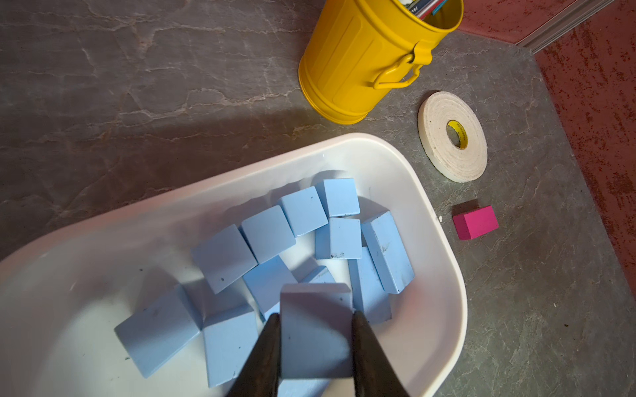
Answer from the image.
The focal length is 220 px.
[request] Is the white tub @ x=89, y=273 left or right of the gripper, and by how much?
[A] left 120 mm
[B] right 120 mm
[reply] A
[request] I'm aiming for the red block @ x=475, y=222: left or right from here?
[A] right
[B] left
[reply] A
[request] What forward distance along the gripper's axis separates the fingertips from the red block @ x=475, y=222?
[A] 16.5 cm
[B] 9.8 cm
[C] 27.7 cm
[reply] A
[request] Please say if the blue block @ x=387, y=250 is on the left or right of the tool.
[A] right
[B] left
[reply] A
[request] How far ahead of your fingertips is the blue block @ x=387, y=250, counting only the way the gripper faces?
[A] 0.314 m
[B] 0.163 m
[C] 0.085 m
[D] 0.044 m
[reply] C
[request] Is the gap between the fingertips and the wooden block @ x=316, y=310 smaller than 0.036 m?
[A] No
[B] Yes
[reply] B
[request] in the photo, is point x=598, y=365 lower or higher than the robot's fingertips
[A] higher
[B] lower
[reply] B
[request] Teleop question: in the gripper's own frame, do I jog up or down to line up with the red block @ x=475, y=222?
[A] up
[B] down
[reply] B
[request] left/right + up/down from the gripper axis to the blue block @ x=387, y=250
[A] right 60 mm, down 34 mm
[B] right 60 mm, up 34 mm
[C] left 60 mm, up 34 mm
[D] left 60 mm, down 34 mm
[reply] A
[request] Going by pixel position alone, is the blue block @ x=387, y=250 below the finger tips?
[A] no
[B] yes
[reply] A
